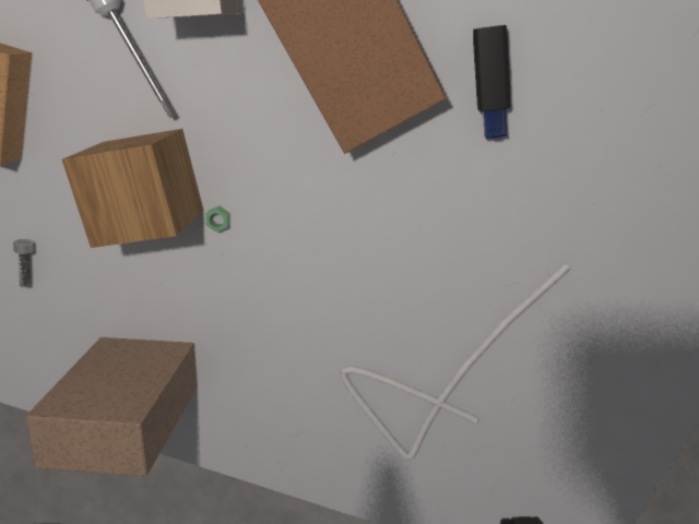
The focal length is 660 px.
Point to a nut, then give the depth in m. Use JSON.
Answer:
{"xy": [215, 225], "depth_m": 0.393}

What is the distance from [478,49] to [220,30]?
13.9 centimetres

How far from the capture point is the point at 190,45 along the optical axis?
36.1cm

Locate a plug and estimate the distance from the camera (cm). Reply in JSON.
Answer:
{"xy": [492, 78], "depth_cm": 34.1}

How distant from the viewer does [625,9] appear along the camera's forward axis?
335 millimetres

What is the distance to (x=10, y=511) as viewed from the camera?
133.2 centimetres

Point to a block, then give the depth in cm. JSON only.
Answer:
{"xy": [134, 188], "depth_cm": 34.1}

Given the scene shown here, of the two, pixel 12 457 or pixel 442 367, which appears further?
pixel 12 457

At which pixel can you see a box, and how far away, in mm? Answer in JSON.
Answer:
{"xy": [356, 63], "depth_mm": 332}

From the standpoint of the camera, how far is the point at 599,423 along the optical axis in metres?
0.423

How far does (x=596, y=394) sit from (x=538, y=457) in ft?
0.195

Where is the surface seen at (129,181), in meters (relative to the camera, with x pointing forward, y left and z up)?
(0.340, 0.114, 0.042)

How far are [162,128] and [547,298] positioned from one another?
0.818ft

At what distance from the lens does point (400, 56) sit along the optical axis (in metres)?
0.329

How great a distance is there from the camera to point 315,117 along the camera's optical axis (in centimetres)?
36.9

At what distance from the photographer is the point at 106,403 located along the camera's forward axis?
1.183 feet

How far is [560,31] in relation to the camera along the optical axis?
0.341m

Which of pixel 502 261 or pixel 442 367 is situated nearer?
pixel 502 261

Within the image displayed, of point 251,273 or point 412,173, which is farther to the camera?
point 251,273

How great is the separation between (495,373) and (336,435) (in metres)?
0.115

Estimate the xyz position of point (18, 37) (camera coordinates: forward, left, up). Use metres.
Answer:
(0.368, 0.185, 0.126)

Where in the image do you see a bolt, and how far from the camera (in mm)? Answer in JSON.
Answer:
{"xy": [23, 259], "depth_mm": 408}
